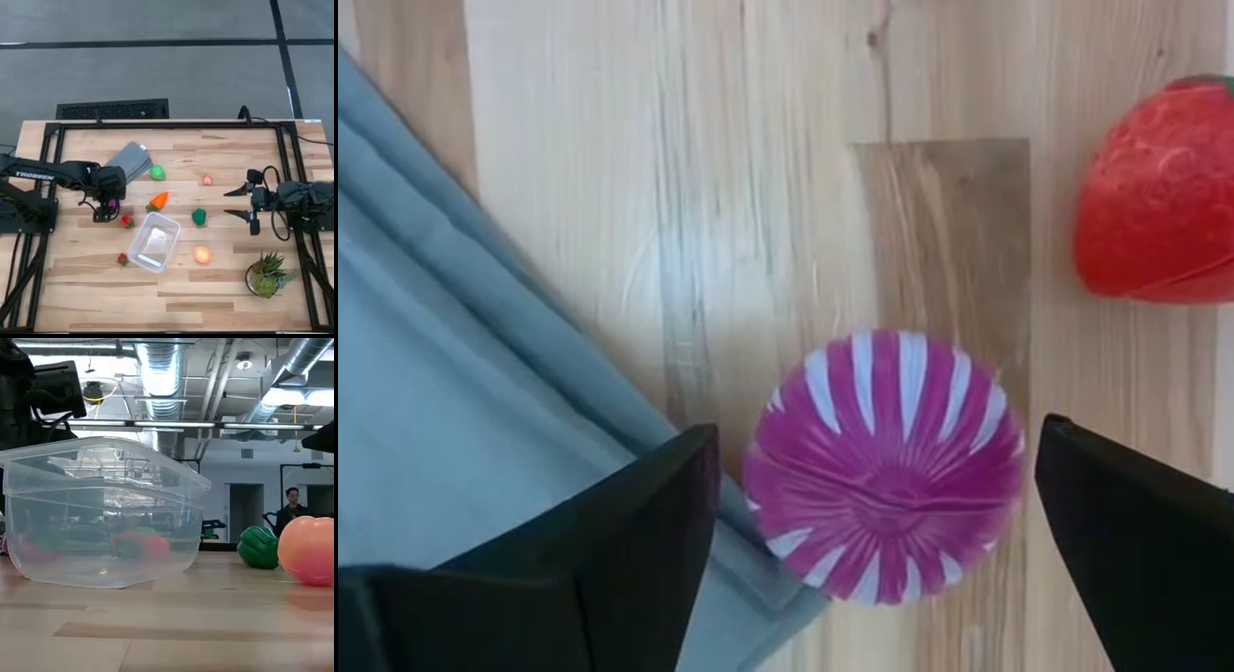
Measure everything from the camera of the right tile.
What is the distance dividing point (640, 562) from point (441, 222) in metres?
0.107

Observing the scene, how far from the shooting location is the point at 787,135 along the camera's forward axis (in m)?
0.141

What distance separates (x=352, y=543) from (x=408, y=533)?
1.5 centimetres

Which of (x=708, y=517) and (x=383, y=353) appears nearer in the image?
(x=708, y=517)

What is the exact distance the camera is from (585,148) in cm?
14.6

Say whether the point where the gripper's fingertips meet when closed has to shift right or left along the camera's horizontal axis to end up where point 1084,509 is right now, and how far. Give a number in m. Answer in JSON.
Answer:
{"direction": "right", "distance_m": 0.028}

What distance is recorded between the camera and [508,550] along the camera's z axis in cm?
6.3

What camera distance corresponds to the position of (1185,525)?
6.5 cm

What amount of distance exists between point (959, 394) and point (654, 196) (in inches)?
3.32

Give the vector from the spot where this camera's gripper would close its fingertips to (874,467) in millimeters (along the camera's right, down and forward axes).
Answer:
(1, 4, 4)

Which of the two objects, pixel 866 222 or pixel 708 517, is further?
pixel 866 222

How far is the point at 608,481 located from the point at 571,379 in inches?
2.56

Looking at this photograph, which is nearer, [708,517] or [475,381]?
[708,517]

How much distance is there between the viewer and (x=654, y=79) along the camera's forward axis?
0.143m

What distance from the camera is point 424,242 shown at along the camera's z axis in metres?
0.142

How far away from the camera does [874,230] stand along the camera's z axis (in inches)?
5.56

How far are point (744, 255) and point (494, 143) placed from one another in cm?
6.6

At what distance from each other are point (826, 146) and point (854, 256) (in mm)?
26

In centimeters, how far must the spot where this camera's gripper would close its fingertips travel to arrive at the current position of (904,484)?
1.0

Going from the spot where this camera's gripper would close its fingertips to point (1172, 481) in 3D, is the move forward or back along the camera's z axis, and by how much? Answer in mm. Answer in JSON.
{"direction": "back", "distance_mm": 33}

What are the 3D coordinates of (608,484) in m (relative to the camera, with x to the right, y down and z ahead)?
(-0.023, 0.020, 0.081)

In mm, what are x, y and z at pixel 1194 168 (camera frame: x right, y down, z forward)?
(71, -29, 100)

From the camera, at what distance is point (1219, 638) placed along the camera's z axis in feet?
0.199

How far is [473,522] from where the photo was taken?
0.136 meters

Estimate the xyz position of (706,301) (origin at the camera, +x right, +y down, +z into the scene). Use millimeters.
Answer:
(-19, -8, 146)
